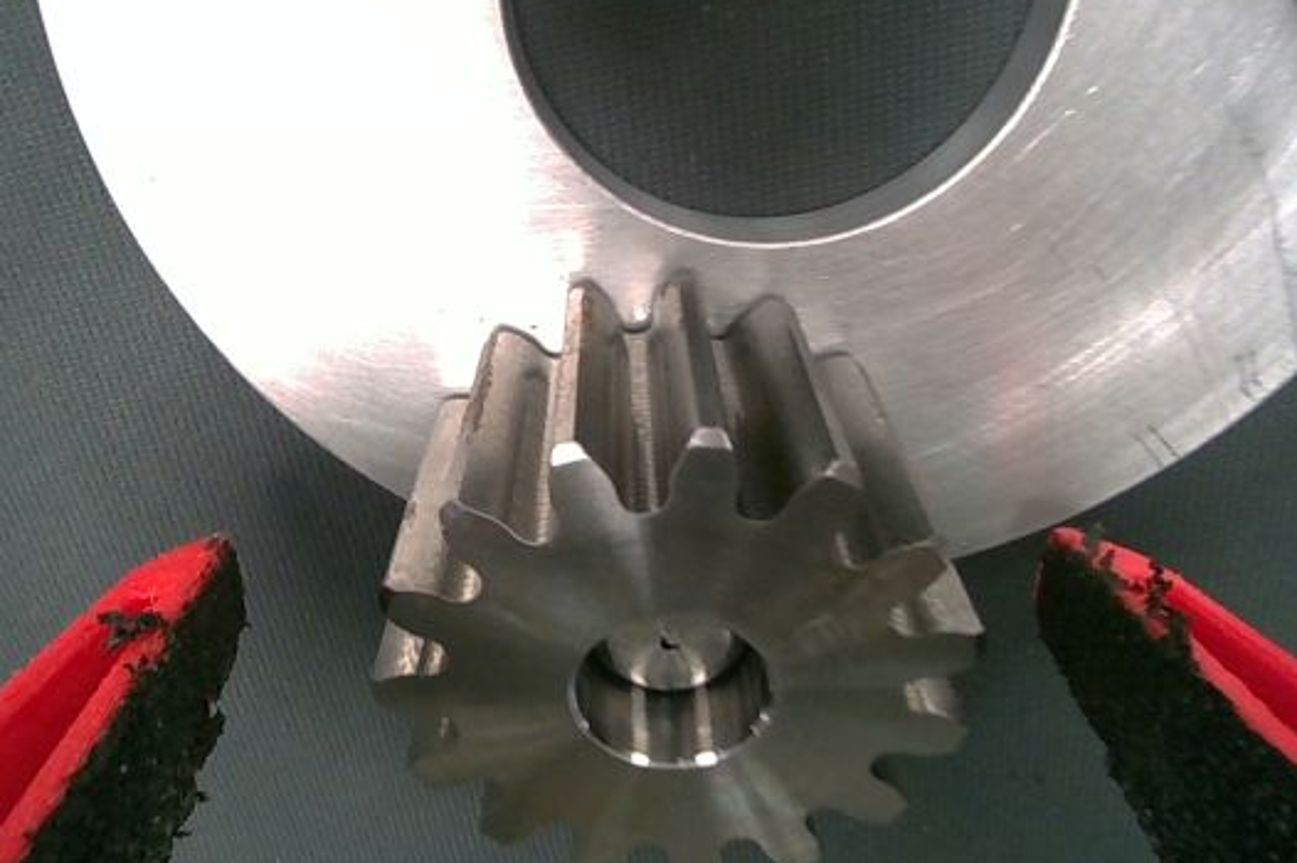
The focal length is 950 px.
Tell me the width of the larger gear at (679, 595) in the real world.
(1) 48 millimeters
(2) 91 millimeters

1

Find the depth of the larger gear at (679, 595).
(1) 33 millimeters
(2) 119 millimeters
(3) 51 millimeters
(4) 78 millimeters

4

